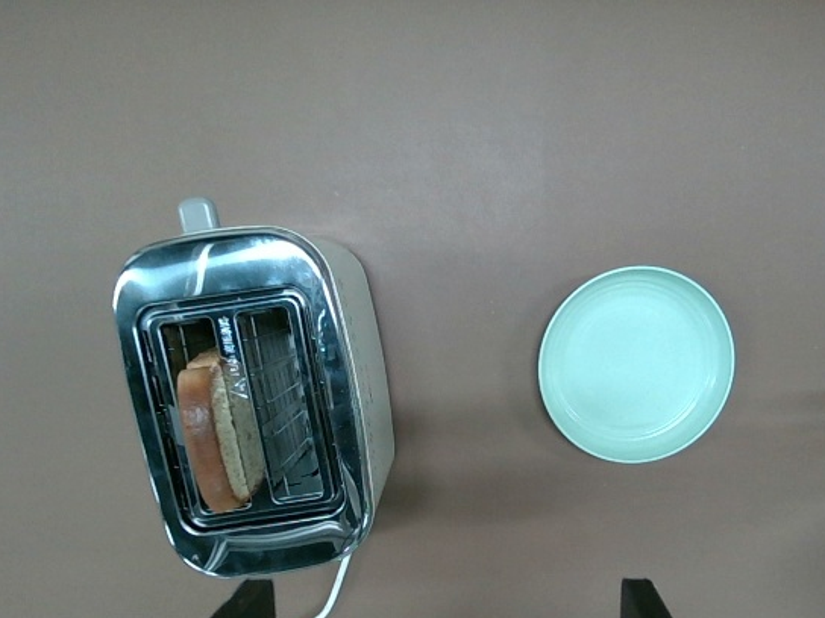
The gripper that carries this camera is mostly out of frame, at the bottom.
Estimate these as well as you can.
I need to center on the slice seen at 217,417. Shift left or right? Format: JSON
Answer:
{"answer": "left"}
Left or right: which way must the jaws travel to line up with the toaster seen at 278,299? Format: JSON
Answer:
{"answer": "left"}
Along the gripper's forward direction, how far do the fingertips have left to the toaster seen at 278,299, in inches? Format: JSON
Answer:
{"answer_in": 9.4}
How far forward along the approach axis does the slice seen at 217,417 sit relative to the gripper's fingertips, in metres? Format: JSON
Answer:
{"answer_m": 0.209}
